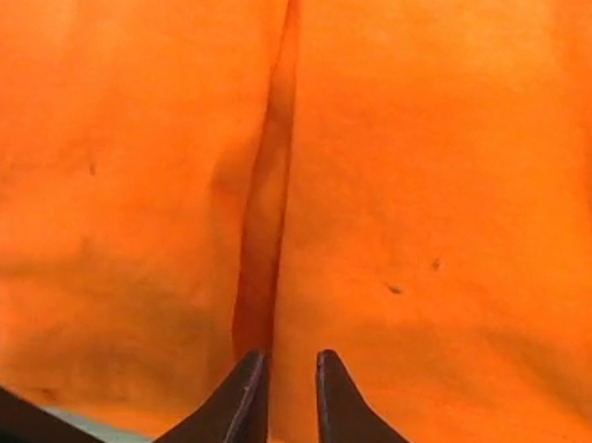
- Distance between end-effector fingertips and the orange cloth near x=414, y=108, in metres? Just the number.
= 0.074
